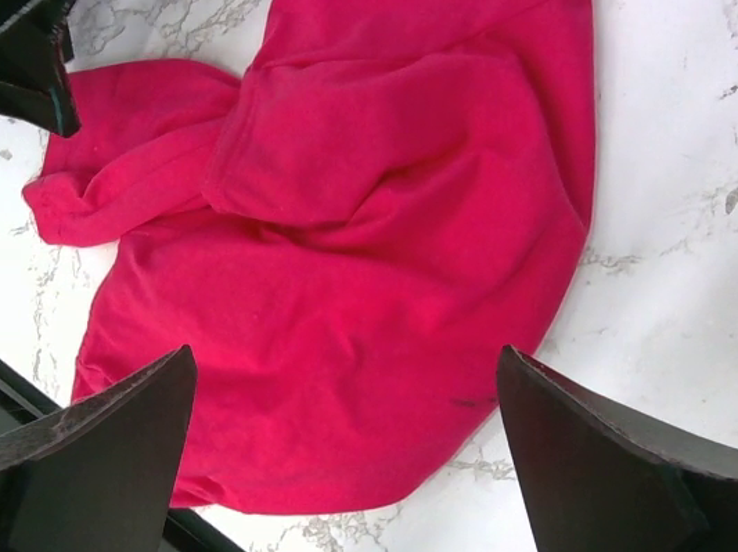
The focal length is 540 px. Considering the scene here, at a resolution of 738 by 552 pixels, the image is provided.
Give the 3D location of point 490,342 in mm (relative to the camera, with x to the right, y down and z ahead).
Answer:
(68, 38, 306)

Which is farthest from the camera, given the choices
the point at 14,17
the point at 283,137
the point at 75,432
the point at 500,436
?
the point at 500,436

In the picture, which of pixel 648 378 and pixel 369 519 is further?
pixel 369 519

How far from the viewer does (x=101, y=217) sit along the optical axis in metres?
0.337

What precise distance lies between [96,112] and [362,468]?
278 millimetres

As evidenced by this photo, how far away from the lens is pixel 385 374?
1.021ft

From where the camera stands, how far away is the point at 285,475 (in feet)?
1.041

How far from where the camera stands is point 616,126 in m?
0.296

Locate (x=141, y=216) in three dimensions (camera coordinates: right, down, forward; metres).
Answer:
(-0.139, -0.036, 0.327)

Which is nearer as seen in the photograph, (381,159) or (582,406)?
(582,406)

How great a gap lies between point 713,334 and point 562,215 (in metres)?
0.109

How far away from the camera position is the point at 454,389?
310 millimetres

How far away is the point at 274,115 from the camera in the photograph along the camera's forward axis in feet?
0.972

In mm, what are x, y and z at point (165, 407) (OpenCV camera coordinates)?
(-48, 31, 124)

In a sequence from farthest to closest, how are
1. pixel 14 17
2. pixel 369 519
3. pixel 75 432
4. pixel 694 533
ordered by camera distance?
pixel 369 519 → pixel 14 17 → pixel 75 432 → pixel 694 533

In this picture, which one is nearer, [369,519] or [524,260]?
[524,260]

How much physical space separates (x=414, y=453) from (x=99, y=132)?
283 mm

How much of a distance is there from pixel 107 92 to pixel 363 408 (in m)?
0.254

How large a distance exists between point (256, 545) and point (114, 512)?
31.1 centimetres

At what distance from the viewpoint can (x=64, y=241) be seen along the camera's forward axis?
36.3cm

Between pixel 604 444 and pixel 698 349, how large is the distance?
25.6cm

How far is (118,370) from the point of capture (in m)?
0.349

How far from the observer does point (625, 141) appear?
0.971ft
